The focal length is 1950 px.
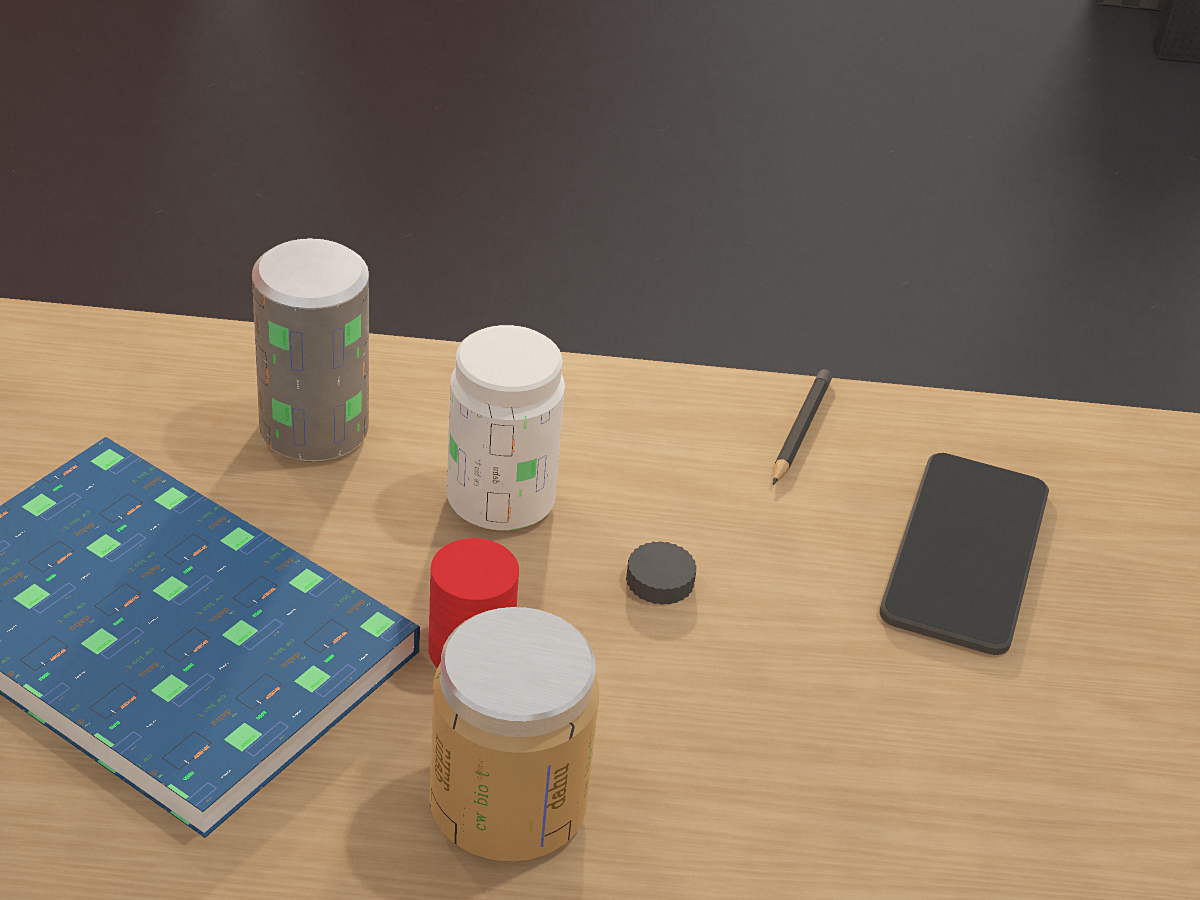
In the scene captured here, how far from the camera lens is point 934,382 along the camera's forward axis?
270.7 cm

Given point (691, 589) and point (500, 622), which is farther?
point (691, 589)

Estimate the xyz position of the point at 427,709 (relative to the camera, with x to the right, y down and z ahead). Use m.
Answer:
(-0.091, 0.137, 1.032)

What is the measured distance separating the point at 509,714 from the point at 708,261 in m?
2.045

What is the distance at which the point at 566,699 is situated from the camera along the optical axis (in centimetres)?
90.1

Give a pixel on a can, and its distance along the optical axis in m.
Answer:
(312, 349), 1.113 m

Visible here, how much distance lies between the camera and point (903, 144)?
318.1cm

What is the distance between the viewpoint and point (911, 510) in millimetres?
1171

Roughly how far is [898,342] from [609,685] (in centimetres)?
178.9

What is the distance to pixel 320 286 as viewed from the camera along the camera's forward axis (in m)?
1.103

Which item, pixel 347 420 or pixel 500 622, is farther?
pixel 347 420

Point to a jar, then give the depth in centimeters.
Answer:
(505, 427), 108.1 centimeters

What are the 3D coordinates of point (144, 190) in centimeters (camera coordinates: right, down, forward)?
(-67.9, -38.7, 291.5)

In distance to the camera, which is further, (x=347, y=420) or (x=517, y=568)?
(x=347, y=420)

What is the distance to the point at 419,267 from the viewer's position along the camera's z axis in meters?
2.820

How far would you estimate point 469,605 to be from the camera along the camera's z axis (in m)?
1.012

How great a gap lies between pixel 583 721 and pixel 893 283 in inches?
80.61

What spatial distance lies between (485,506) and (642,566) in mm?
97

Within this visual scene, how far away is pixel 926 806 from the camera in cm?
100.8
